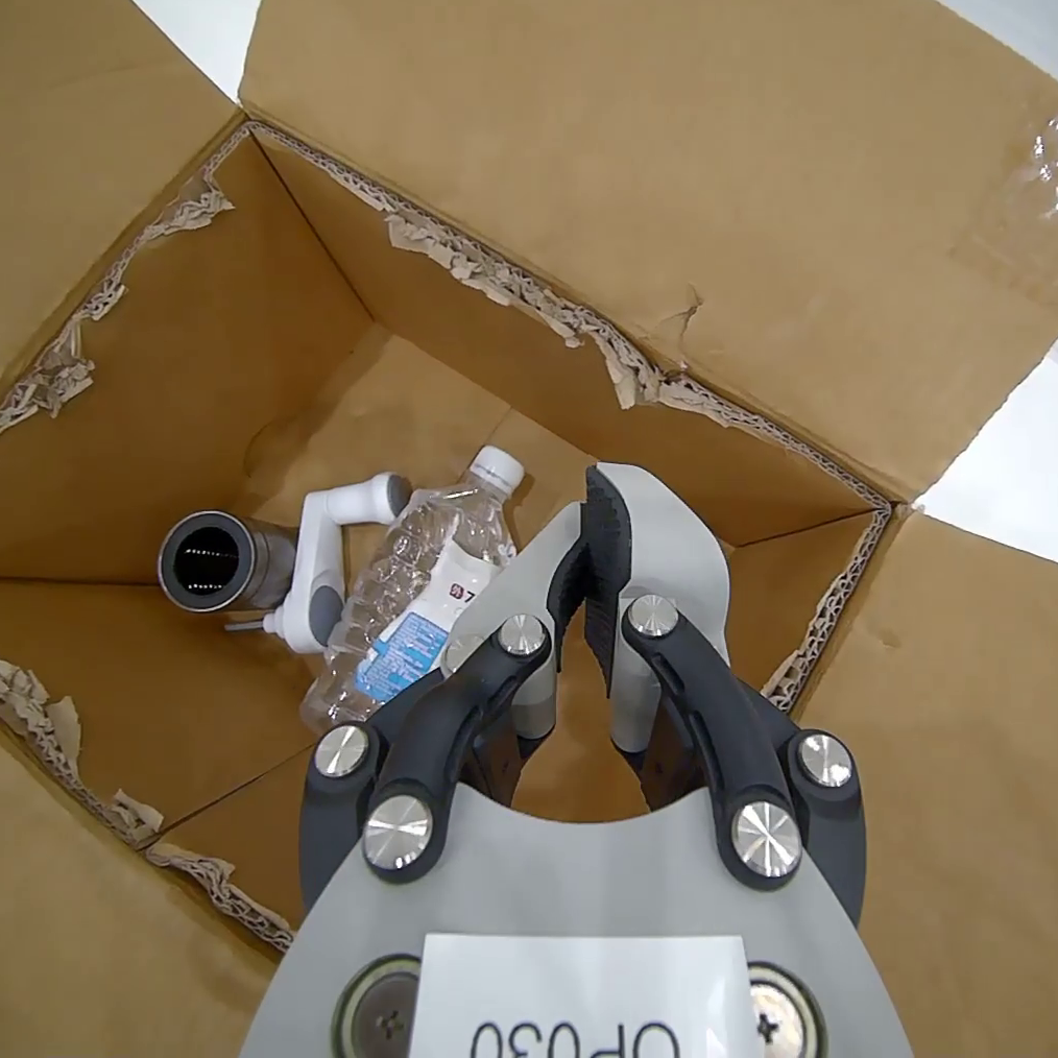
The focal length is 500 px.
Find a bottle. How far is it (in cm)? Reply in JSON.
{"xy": [448, 543], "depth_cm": 27.8}
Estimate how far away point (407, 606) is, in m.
0.271
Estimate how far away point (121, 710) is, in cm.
19.6
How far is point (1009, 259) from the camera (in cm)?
13.5
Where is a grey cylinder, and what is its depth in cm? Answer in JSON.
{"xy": [216, 562], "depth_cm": 26.0}
